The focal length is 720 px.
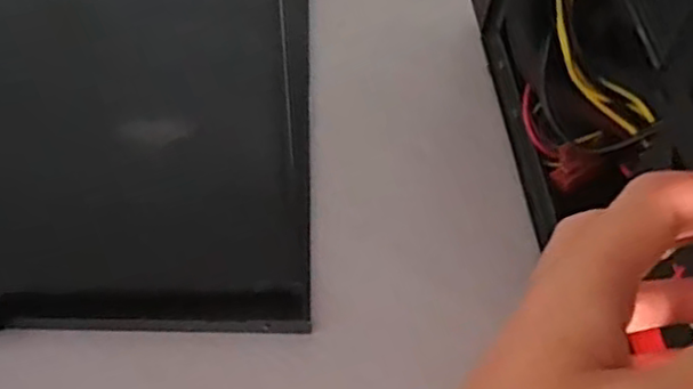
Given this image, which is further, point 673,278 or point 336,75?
point 336,75

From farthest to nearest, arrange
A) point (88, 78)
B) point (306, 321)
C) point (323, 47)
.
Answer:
point (323, 47), point (88, 78), point (306, 321)

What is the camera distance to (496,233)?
38.3 cm

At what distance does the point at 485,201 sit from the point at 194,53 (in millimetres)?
203

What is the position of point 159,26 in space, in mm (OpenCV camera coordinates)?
(-123, -108, 472)

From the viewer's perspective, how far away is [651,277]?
0.248 metres

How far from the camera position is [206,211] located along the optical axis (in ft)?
1.258

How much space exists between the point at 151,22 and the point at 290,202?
0.563ft

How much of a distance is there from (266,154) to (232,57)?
83mm

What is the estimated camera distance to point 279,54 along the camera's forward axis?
18.27 inches

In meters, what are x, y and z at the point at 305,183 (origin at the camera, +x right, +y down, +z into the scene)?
(-0.024, -0.006, 0.406)

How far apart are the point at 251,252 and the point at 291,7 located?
208 mm

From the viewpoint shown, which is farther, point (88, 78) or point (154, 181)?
point (88, 78)

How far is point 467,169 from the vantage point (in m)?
0.413

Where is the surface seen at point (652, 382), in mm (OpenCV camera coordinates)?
(65, 41, 162)

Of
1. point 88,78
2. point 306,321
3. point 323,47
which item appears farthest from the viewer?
point 323,47

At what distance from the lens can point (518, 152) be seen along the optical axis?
41.5 cm

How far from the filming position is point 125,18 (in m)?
0.478

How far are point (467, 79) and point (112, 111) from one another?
0.701 ft

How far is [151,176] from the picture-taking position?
1.294ft

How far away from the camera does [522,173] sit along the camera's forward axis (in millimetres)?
407

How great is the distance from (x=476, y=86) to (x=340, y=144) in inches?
3.52

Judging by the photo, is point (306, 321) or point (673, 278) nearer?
point (673, 278)
